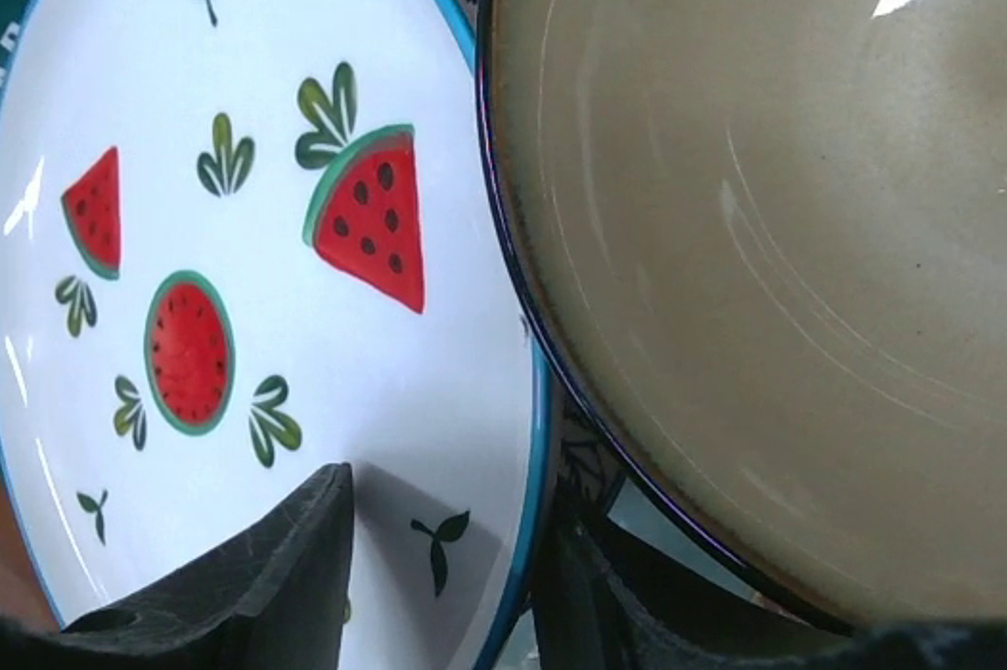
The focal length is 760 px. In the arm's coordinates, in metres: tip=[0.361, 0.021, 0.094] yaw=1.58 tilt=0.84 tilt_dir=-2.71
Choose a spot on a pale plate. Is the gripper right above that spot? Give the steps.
Pale plate: at (148, 41)
Going straight down, the gripper lands at: (435, 479)
Error right in the image ≈ -0.076 m
Error up in the image ≈ 0.095 m
Image right, in the arm's axes = (cos(yaw), sin(yaw)) = (cos(1.58), sin(1.58)) = (-0.009, 1.000)
Image up, in the arm's axes = (-sin(yaw), cos(yaw)) = (-1.000, -0.009)
Move = error right * image right + error up * image up = -0.076 * (-0.009, 1.000) + 0.095 * (-1.000, -0.009) = (-0.094, -0.077) m
Target = tip + move = (0.361, 0.021) + (-0.094, -0.077) = (0.267, -0.056) m
Distance to move = sqrt((-0.094)^2 + (-0.077)^2) = 0.122 m
Lined up (within 0.02 m)? 0.122 >= 0.02, so no
